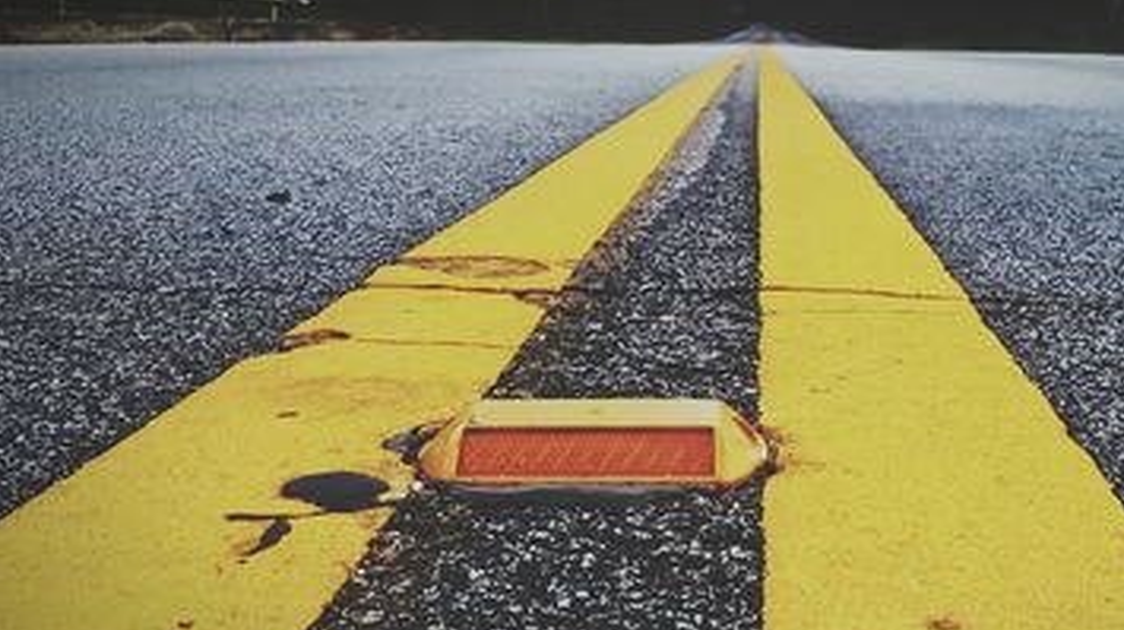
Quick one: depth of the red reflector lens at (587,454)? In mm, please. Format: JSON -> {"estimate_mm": 593}
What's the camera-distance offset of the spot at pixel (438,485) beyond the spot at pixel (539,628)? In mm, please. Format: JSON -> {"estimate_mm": 77}
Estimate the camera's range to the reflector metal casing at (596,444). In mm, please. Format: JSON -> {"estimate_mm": 596}
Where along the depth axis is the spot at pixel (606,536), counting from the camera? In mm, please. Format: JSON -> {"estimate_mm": 554}
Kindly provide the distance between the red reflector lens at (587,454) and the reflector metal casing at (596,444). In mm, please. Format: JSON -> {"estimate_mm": 5}
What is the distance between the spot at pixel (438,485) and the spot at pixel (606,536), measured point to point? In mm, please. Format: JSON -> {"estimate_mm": 63}
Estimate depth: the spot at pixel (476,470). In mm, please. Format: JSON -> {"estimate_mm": 584}
